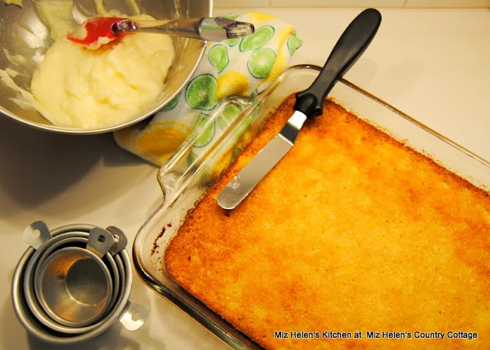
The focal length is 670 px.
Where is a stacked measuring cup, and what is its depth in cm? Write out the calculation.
Position in the image: (75, 282)
Edge pixels: (14, 273), (147, 310)
Span in pixels = √((147 - 14)² + (310 - 273)²) = 138 px
Real span ≈ 11.5 cm
Distance = focal length · real span / span in pixels = 670 · 11.5 / 138 = 55.8 cm
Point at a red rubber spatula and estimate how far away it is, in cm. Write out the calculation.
Position in the image: (169, 27)
Edge pixels: (68, 35), (253, 27)
Span in pixels = √((253 - 68)² + (35 - 27)²) = 185 px
Real span ≈ 16.5 cm
Distance = focal length · real span / span in pixels = 670 · 16.5 / 185 = 59.8 cm
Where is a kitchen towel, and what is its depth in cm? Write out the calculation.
Position in the image: (215, 86)
Edge pixels: (131, 152), (289, 24)
Span in pixels = √((289 - 131)² + (152 - 24)²) = 203 px
Real span ≈ 19.2 cm
Distance = focal length · real span / span in pixels = 670 · 19.2 / 203 = 63.4 cm
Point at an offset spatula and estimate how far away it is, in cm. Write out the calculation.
Position in the image: (305, 106)
Edge pixels: (227, 207), (378, 11)
Span in pixels = √((378 - 227)² + (207 - 11)²) = 247 px
Real span ≈ 22.7 cm
Distance = focal length · real span / span in pixels = 670 · 22.7 / 247 = 61.6 cm
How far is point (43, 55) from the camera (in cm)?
65.2
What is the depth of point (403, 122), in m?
0.638
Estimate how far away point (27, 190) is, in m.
0.658
